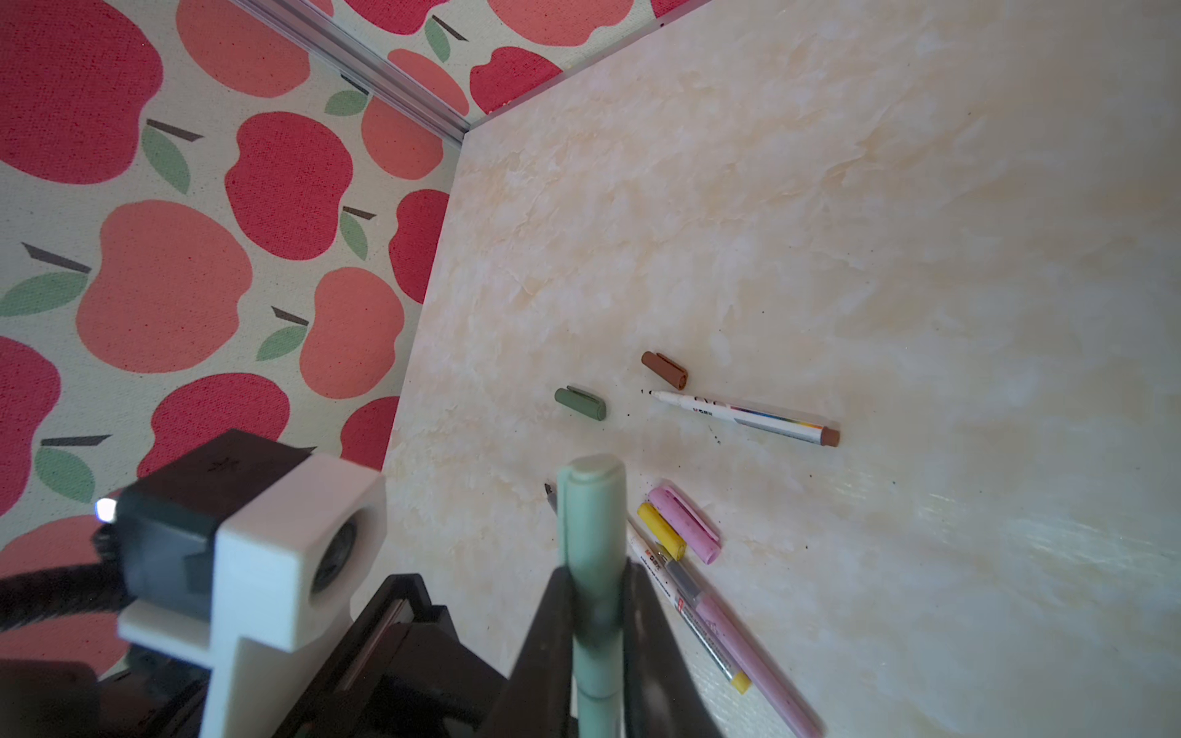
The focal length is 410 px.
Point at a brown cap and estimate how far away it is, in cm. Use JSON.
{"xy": [664, 370], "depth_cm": 31.4}
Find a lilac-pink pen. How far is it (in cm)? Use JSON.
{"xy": [760, 671], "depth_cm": 23.1}
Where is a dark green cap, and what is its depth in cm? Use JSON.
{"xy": [579, 404], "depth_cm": 36.2}
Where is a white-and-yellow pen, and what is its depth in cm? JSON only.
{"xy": [705, 636], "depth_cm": 25.2}
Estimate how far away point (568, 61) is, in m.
0.533
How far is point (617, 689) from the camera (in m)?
0.097
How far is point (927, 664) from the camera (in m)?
0.193
